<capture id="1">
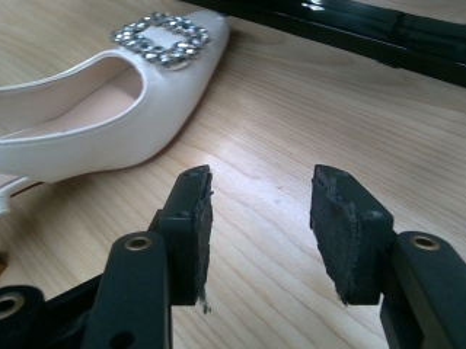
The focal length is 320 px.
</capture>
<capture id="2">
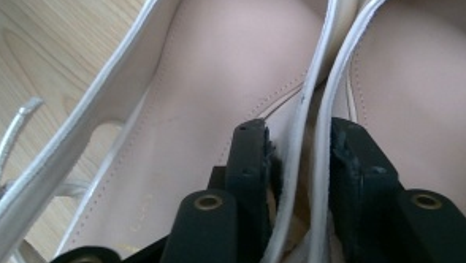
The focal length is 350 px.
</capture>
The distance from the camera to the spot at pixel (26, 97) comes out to 19.7 centimeters.
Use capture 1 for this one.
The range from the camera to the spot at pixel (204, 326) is 14.3 centimeters.
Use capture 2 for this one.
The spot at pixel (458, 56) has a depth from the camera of 9.5 centimeters.
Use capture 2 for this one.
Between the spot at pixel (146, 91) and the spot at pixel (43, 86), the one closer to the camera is the spot at pixel (146, 91).
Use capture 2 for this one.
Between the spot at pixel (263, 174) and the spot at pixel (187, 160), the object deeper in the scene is the spot at pixel (187, 160).
